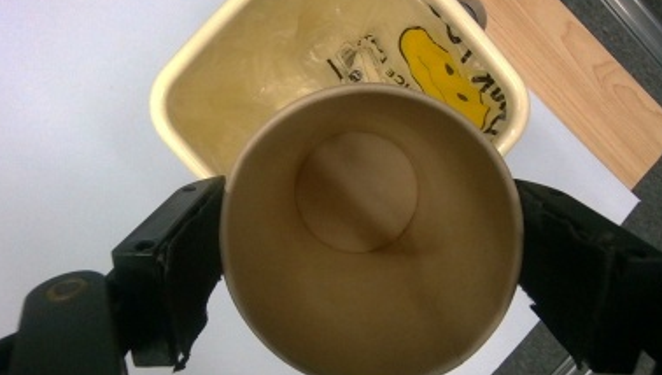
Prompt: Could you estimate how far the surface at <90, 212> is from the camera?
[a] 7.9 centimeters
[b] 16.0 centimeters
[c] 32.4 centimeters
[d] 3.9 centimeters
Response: c

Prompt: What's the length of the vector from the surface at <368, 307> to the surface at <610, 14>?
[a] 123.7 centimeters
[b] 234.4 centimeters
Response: a

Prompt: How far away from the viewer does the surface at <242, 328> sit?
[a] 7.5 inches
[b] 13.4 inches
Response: b

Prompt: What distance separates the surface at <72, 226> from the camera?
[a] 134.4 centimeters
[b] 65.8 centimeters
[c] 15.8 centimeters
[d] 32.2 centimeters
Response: d

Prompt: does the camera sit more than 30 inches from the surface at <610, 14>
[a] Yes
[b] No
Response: a

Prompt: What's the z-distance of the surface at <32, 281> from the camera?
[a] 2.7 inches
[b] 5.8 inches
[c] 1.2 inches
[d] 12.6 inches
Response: d

